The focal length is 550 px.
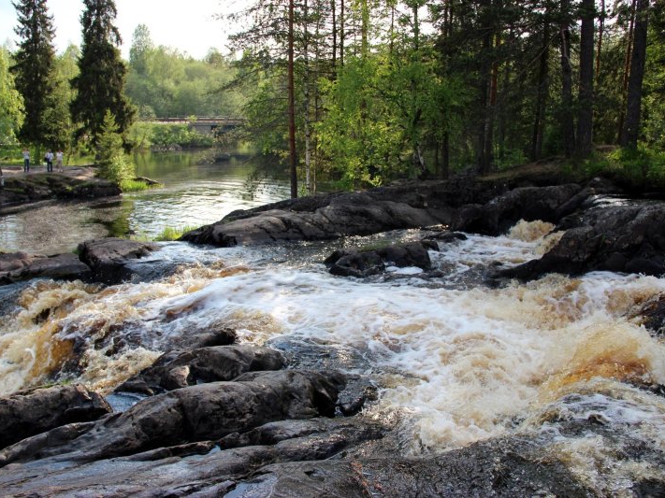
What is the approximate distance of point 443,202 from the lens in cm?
2366

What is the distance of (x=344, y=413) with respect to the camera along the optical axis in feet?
26.3

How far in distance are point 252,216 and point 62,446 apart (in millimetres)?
16246

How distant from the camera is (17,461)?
6655 millimetres

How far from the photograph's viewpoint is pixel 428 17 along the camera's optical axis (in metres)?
28.9

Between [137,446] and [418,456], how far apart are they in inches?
135

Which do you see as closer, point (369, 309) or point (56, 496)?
point (56, 496)

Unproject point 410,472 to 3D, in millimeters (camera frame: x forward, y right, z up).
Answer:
(5893, 826, -2382)

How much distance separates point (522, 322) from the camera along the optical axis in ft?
36.3

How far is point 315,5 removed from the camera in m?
27.4

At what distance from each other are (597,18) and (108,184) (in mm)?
33079

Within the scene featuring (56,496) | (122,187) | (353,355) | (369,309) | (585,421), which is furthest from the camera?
(122,187)

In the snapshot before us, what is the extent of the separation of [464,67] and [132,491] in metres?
23.1

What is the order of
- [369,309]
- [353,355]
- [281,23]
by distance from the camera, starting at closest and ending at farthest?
[353,355] → [369,309] → [281,23]

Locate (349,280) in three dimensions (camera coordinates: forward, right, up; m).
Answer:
(14.53, 0.44, -0.84)

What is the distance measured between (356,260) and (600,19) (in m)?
15.1

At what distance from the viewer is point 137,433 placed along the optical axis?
683 cm

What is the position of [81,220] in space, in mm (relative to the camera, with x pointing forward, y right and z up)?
(29935, -13801, 1598)

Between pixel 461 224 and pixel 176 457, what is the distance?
15899 mm

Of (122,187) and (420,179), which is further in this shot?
(122,187)

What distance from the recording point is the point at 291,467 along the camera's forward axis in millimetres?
5694

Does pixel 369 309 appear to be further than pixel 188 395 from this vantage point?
Yes

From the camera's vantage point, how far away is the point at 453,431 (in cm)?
707
